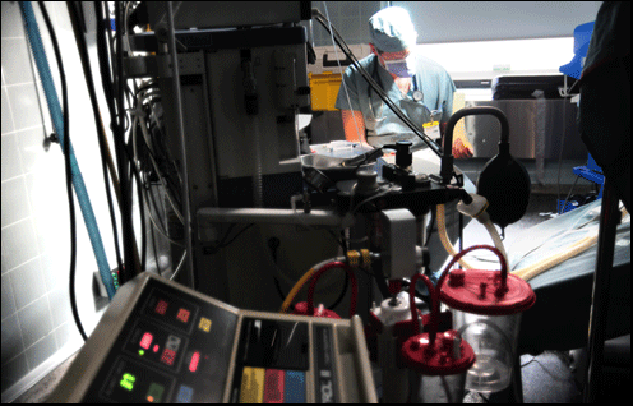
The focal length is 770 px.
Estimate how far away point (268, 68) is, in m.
1.73
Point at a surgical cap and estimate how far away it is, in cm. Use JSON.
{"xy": [392, 30], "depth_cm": 298.0}
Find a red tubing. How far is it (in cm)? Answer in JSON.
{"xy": [471, 249], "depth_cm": 140.1}
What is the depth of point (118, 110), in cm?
127.8
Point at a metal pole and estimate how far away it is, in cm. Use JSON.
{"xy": [601, 293], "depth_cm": 163.0}
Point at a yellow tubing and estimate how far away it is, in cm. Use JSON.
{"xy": [559, 257], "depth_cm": 196.2}
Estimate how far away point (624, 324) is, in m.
1.81
